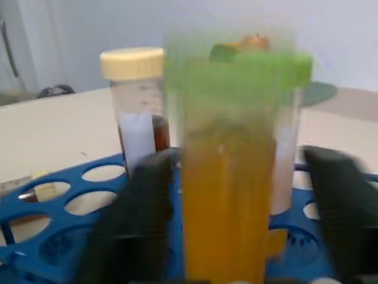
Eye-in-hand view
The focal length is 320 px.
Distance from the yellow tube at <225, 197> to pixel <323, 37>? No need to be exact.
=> Approximately 23 inches.
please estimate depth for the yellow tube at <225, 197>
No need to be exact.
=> Approximately 3 inches.
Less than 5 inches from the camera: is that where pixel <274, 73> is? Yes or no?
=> Yes.
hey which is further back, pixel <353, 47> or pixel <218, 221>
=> Pixel <353, 47>.
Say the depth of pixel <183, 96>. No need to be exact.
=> Approximately 3 inches.
